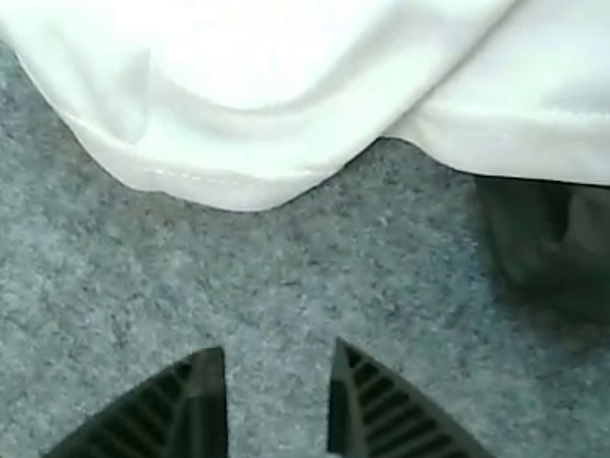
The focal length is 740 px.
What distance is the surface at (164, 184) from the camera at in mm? 192
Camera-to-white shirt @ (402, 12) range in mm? 159
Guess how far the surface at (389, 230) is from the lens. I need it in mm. 202
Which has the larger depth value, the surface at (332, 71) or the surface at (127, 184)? surface at (127, 184)
